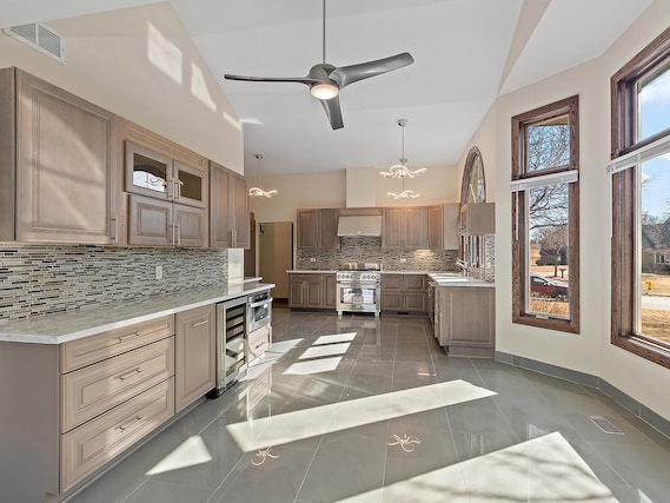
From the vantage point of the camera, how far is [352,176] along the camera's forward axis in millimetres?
7498

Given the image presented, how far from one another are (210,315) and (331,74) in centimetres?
222

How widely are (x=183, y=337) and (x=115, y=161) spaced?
132 centimetres

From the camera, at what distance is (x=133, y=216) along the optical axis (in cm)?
245

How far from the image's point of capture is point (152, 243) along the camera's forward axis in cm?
264

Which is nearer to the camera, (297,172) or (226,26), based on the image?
(226,26)

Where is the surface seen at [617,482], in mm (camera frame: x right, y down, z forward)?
(1568, 1279, 1859)

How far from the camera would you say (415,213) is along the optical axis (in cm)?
707

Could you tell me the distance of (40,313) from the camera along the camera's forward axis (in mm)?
2132

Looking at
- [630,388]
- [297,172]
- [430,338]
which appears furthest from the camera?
[297,172]

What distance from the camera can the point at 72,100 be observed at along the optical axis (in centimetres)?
198

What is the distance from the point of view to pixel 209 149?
4.06 m

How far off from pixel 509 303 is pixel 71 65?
4.57 m

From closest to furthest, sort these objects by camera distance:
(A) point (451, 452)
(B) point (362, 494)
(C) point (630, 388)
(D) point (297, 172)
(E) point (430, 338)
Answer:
(B) point (362, 494) → (A) point (451, 452) → (C) point (630, 388) → (E) point (430, 338) → (D) point (297, 172)

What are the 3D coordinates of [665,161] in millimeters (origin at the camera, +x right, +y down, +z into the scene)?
(2461, -666, 2485)

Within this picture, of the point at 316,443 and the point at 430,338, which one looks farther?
the point at 430,338

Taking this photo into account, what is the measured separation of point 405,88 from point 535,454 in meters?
4.11

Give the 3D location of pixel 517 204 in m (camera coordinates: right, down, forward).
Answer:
(2.07, -0.54, 3.82)

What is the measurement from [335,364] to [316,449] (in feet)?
5.51

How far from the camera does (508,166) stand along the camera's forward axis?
391 cm

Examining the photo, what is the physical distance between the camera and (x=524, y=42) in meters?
3.04

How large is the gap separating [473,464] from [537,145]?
10.8ft

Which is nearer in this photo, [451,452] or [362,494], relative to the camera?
[362,494]
